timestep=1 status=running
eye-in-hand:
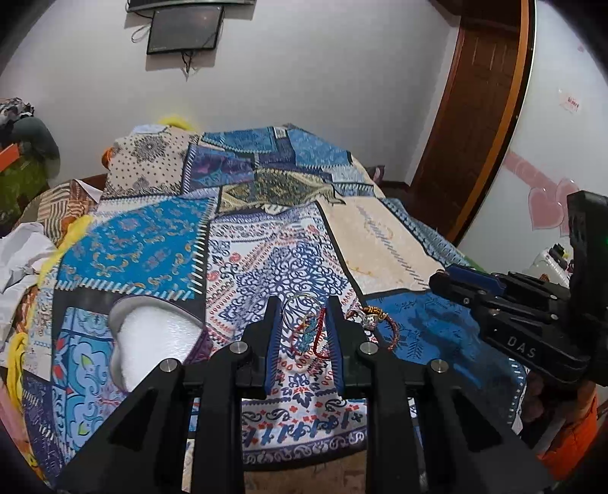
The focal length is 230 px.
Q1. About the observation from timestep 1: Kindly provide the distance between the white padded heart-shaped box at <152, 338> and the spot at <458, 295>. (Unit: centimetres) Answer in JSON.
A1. {"value_cm": 25.1}

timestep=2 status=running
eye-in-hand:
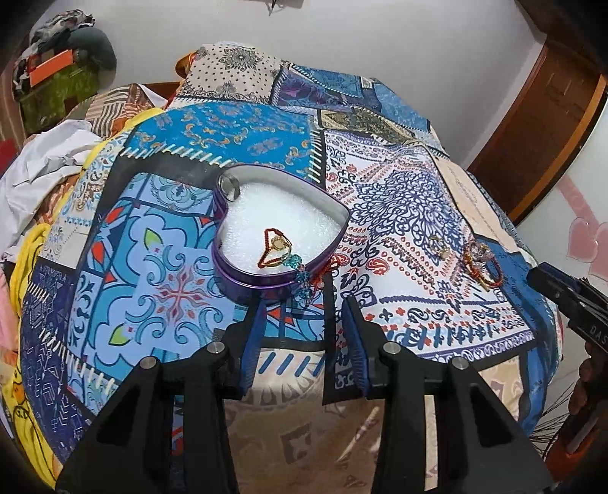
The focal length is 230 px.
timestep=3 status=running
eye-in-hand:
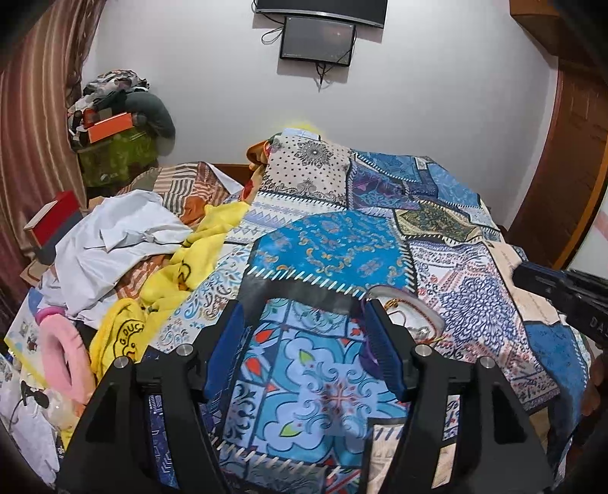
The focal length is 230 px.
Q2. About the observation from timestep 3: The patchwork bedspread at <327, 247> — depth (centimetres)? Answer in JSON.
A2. {"value_cm": 31.5}

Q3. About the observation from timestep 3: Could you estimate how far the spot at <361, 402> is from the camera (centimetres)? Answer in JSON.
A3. {"value_cm": 16.9}

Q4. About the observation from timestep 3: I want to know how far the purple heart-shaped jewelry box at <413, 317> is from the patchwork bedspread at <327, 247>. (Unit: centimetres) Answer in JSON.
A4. {"value_cm": 14.6}

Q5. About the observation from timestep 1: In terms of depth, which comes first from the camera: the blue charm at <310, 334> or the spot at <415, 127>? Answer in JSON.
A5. {"value": "blue charm at <310, 334>"}

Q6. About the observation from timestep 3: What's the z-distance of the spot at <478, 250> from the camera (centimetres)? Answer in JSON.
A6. {"value_cm": 31.8}

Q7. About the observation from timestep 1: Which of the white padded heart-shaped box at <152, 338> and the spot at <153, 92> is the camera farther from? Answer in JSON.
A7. {"value": "spot at <153, 92>"}

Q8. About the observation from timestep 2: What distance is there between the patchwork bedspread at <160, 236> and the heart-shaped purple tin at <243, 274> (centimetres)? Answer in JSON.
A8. {"value_cm": 8.4}

